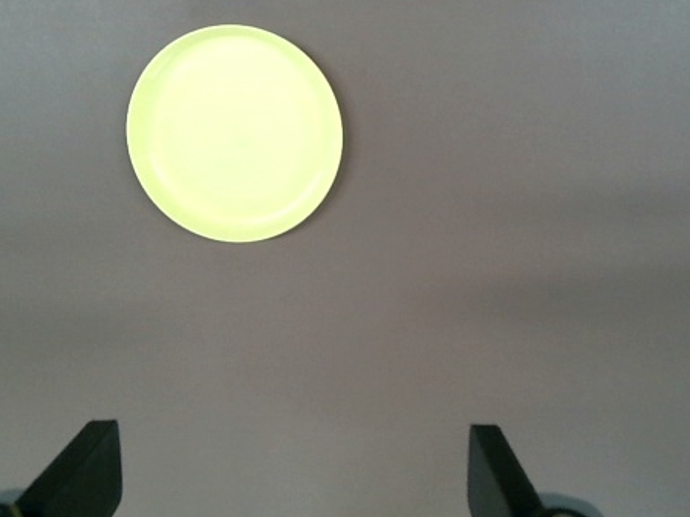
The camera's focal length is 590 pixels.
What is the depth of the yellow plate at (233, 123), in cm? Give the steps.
True size ≈ 18.3 cm
Edges: (234, 26), (234, 240)
Size in pixels = 240 - 26 = 214 px
Distance = focal length * true size / size in pixels = 590 * 18.3 / 214 = 50.5 cm
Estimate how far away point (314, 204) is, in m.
0.520
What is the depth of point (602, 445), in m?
0.581
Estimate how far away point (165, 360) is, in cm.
56.9
